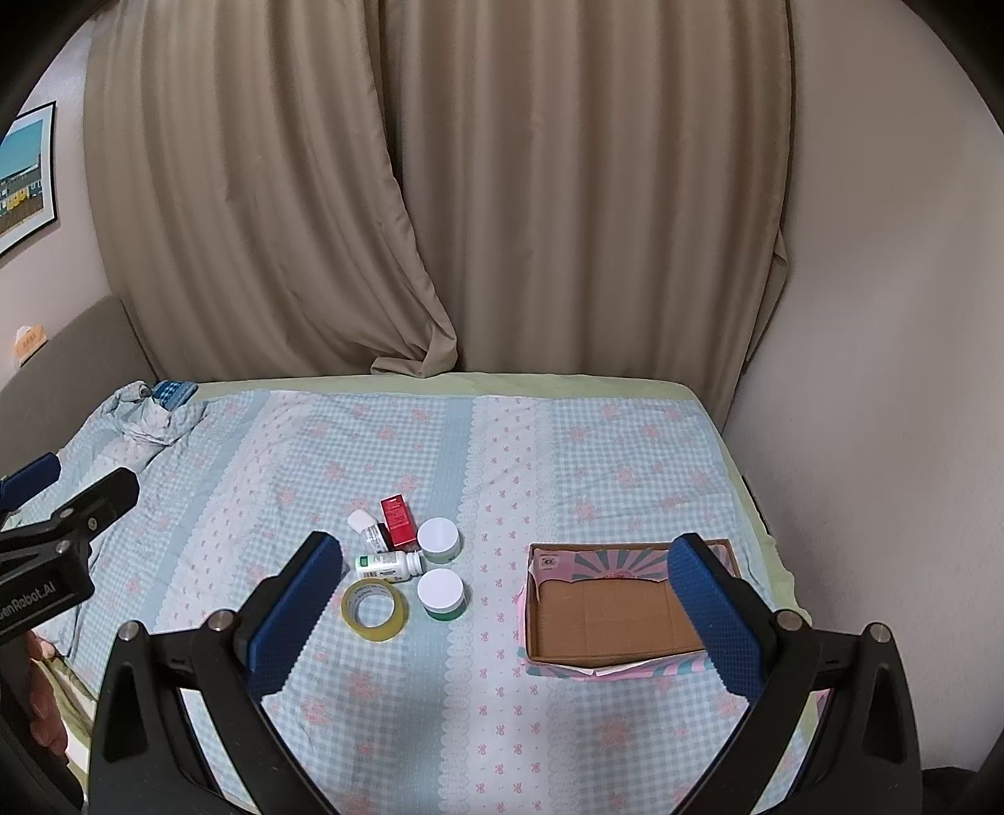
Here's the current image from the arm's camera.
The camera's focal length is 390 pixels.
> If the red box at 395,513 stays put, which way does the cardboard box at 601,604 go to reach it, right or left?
left
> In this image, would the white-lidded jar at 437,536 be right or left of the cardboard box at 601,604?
left
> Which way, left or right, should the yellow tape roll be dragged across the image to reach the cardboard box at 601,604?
right
